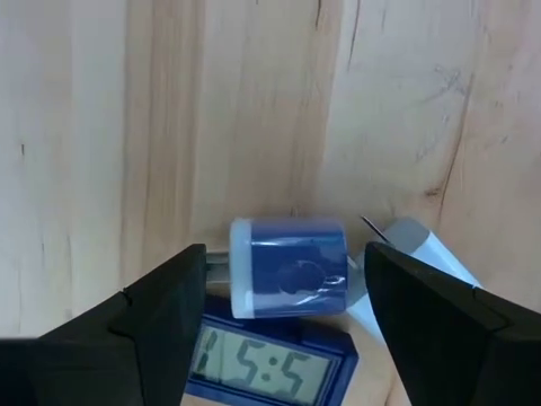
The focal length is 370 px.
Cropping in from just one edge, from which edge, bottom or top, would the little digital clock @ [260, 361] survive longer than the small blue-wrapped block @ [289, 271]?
Top
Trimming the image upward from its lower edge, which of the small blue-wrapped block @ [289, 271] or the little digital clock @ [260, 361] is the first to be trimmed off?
The little digital clock
